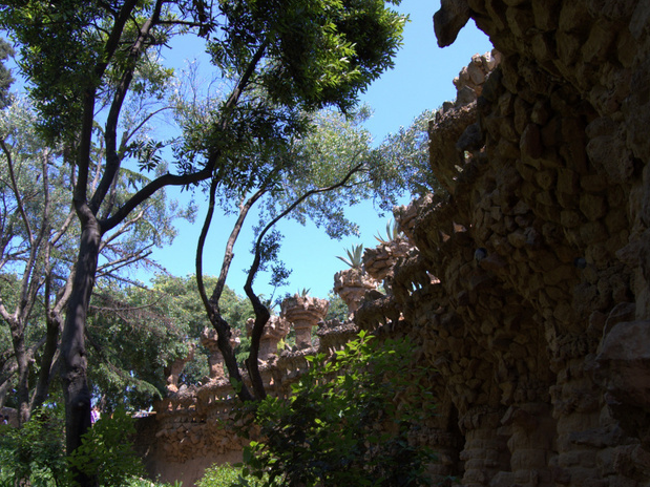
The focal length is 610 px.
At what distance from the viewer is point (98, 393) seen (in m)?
20.0

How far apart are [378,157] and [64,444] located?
7955mm

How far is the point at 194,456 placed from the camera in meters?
17.8

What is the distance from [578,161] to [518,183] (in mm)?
870

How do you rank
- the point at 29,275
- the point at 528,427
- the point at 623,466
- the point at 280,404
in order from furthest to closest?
1. the point at 29,275
2. the point at 528,427
3. the point at 280,404
4. the point at 623,466

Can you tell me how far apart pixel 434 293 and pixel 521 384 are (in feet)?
6.92

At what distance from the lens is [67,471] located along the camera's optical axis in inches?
237

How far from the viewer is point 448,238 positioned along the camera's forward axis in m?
7.70

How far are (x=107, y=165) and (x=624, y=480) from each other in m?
6.75

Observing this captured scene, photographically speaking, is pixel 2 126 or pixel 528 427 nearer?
pixel 528 427

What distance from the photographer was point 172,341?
19.6 m

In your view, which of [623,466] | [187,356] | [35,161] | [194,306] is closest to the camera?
[623,466]

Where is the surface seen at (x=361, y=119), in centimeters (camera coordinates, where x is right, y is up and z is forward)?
(90, 305, 1509)

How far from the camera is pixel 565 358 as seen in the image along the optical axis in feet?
19.2

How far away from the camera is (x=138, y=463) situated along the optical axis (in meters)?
6.40

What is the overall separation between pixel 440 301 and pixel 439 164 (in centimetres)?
206

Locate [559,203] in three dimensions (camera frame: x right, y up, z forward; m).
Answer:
(2.01, 0.34, 5.29)

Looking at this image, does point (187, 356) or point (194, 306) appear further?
point (194, 306)

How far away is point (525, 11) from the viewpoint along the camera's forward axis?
3834mm

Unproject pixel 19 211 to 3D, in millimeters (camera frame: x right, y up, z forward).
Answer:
(-8078, 844, 15927)

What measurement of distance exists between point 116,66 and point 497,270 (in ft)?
19.8

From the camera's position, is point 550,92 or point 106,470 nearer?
point 550,92

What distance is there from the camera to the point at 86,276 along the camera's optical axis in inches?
287
